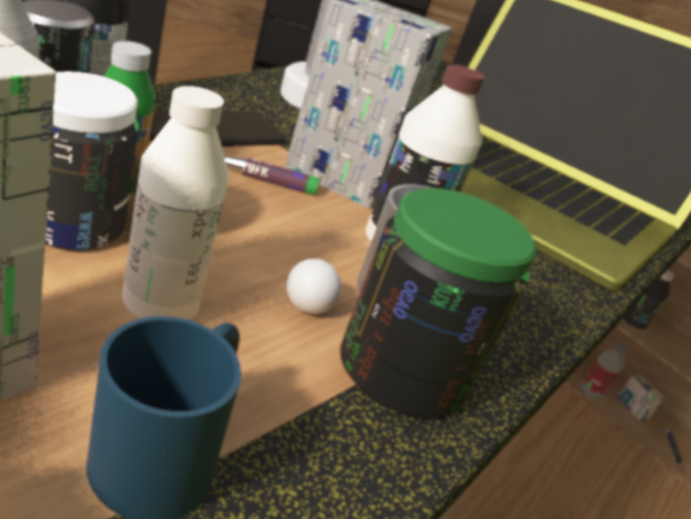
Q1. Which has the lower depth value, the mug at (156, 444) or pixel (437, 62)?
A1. mug at (156, 444)

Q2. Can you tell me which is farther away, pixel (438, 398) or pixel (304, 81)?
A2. pixel (304, 81)

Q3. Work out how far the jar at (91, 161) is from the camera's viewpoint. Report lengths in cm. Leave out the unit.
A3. 44.5

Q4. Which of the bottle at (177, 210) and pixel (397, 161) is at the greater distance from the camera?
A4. pixel (397, 161)

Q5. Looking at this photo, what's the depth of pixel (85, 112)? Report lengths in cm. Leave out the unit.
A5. 42.8

